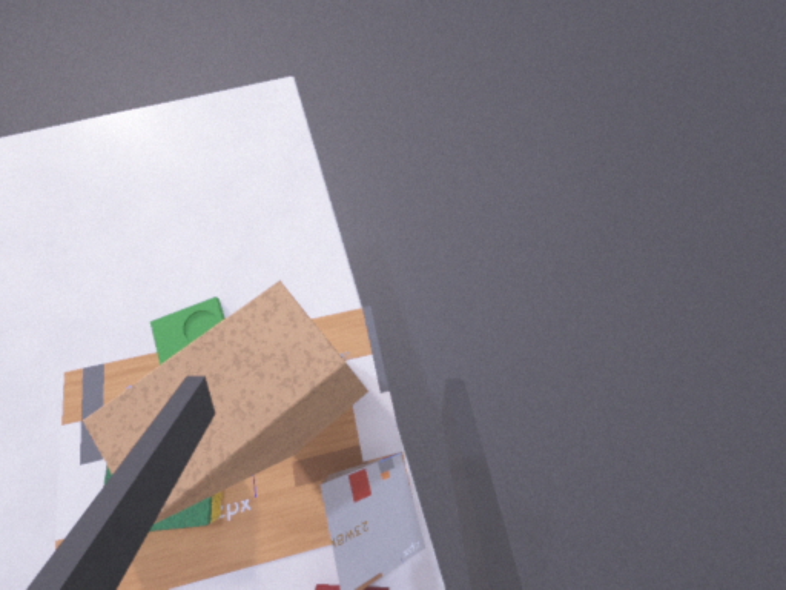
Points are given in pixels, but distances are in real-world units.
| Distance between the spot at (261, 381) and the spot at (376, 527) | 10.3 inches |
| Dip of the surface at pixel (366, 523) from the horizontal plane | 35 degrees |
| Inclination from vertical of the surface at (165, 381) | 90 degrees |
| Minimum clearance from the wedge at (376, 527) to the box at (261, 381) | 1.6 inches |
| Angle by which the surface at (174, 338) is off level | 0 degrees |
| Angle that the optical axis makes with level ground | 72 degrees |
